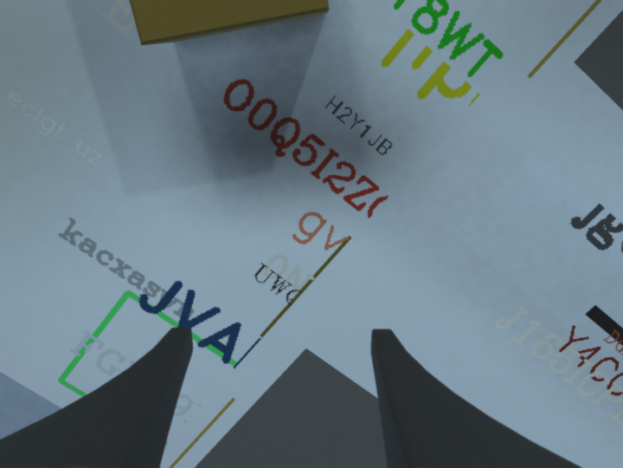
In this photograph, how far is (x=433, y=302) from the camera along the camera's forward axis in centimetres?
19.9

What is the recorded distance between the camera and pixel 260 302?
0.652 feet

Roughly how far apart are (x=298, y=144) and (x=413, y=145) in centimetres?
3.7

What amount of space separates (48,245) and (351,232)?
0.106m

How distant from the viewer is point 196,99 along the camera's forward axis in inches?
6.83

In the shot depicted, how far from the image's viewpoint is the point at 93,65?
17.0 cm

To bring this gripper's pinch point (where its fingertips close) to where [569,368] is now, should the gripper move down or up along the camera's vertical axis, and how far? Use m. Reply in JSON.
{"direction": "down", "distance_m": 0.029}

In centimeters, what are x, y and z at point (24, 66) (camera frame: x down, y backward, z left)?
(-5.2, -17.0, 8.9)

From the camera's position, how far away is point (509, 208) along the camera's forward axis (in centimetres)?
18.6

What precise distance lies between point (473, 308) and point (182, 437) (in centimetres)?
12.6

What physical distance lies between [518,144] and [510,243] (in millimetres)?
35

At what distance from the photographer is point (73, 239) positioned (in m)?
0.190

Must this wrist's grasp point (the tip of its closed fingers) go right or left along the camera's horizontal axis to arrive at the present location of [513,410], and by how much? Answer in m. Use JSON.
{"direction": "right", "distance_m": 0.086}

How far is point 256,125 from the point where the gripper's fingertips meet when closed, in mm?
84

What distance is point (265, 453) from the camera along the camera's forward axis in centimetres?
22.3

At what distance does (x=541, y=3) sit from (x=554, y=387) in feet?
0.458

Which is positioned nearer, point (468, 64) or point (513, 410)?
point (468, 64)

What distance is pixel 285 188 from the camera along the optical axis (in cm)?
18.4

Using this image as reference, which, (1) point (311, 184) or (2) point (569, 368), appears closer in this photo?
(1) point (311, 184)

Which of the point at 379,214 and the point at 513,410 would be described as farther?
the point at 513,410

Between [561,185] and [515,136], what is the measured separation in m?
0.024

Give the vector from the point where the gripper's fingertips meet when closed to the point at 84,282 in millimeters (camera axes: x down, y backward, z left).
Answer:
(-5, -80, 75)

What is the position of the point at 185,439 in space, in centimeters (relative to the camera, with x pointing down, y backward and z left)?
(8.3, -22.1, 5.1)

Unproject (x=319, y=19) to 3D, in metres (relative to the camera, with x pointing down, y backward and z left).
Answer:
(-0.065, -0.165, -0.002)

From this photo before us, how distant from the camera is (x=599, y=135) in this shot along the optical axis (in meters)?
0.177
